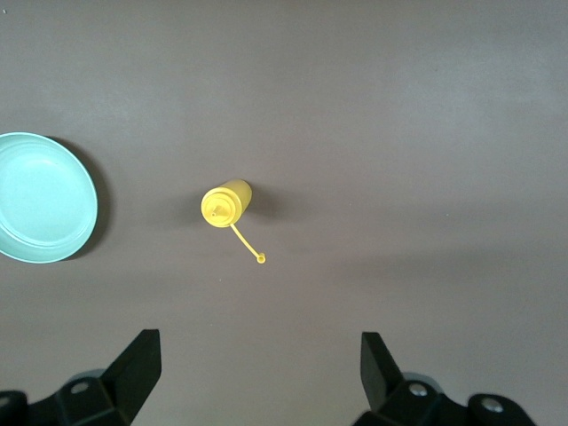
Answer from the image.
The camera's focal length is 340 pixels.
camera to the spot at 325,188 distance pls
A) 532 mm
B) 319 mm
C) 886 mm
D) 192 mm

A

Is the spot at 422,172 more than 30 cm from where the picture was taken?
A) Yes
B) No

A

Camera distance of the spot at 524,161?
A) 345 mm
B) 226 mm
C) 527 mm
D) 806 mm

C

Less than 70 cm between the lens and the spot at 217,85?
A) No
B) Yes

B

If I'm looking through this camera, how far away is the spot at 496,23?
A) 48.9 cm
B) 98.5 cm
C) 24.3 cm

A

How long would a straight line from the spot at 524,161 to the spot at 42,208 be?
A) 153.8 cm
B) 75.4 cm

B

